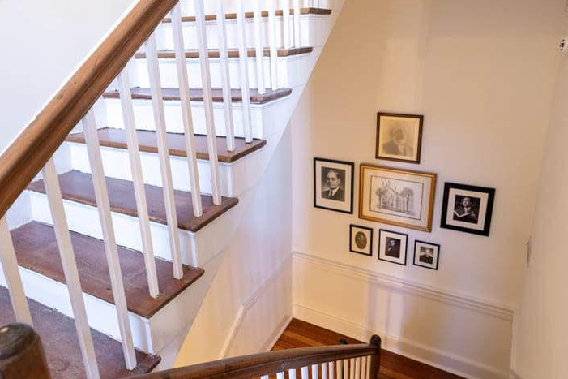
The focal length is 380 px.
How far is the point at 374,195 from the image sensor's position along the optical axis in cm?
319

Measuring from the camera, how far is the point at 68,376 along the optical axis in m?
1.09

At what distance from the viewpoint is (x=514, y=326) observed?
2.77 metres

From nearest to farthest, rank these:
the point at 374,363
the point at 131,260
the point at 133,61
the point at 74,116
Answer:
1. the point at 74,116
2. the point at 131,260
3. the point at 133,61
4. the point at 374,363

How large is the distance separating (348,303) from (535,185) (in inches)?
73.5

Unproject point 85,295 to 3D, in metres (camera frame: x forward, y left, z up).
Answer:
(1.18, 0.61, -0.32)

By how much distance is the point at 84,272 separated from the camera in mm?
1258

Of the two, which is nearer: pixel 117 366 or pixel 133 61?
pixel 117 366

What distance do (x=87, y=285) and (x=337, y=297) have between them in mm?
2838

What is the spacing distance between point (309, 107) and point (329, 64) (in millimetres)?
405

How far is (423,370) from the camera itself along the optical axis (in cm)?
335

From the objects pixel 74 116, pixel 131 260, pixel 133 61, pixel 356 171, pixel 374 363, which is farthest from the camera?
pixel 356 171

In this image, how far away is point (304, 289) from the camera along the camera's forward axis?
3.86 m

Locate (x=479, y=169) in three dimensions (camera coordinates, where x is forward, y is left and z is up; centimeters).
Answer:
(274, -138, 16)

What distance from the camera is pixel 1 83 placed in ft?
4.86

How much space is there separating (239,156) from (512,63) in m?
2.07

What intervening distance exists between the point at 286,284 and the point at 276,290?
19 centimetres

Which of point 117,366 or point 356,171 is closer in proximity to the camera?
point 117,366

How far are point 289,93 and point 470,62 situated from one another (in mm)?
1587

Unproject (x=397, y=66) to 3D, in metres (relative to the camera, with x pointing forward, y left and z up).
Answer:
(2.80, -0.84, 0.92)

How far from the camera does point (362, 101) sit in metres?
3.01

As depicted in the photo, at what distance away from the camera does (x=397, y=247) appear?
3263 millimetres

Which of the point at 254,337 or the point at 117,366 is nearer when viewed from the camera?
the point at 117,366
